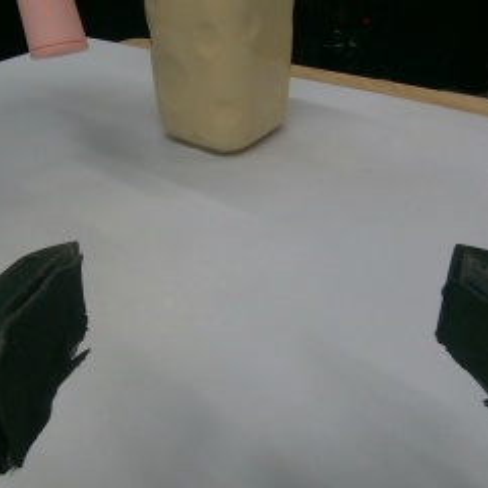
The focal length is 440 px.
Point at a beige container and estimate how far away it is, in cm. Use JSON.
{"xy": [224, 70], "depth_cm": 28.2}
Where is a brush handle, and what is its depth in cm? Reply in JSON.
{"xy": [53, 25], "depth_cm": 23.2}
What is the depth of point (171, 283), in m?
0.224
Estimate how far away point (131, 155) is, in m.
0.336
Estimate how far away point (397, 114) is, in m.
0.374
